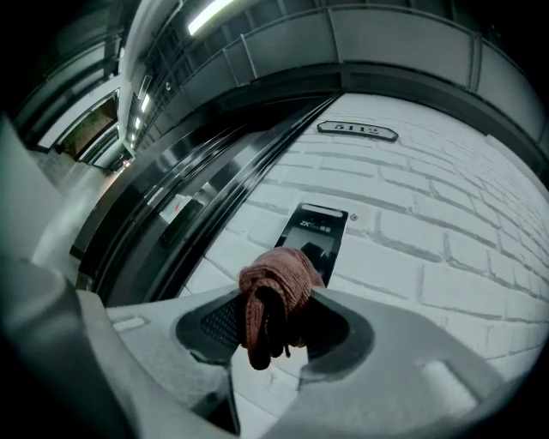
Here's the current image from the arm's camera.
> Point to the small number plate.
357,131
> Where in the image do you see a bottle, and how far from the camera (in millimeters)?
There isn't a bottle in this view.
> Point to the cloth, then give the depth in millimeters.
274,300, 74 mm
